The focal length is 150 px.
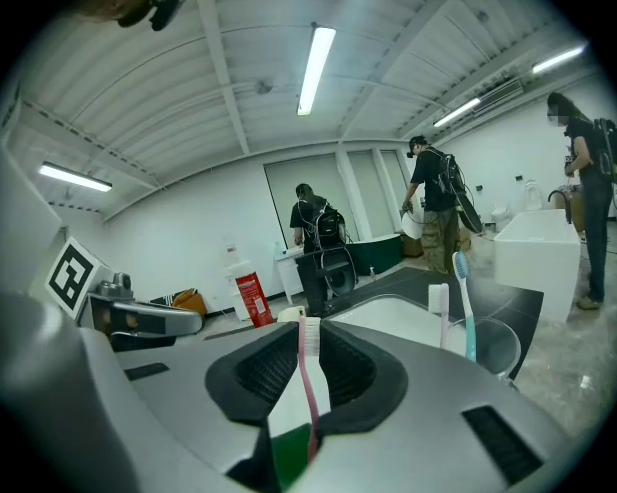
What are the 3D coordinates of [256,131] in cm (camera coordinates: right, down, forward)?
(-87.4, -192.6, 210.7)

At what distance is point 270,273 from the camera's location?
2.684m

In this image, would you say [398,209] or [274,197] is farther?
[398,209]

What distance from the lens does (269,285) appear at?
268.1 cm

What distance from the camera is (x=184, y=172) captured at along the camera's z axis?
86.10 inches

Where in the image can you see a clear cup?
[497,345]

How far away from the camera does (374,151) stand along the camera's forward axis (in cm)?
311.7

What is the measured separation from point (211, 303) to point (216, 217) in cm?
159.5

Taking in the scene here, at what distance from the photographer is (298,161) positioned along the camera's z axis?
289.4 cm

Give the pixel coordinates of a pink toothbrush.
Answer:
(302, 354)

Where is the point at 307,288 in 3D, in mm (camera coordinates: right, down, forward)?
(-3, 121, 425)

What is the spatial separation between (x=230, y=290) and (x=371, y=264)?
2.233m

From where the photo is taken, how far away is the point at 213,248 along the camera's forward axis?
2474mm

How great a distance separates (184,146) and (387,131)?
420.7 cm

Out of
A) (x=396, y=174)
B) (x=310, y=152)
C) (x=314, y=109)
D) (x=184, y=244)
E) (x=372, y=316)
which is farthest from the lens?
(x=396, y=174)

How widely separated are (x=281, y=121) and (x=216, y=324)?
352.2 centimetres

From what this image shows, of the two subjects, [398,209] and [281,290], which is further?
[398,209]

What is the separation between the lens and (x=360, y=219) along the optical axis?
2.997 m

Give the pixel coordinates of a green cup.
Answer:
(287, 448)

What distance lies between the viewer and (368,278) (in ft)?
7.792

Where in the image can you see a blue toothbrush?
(464, 298)
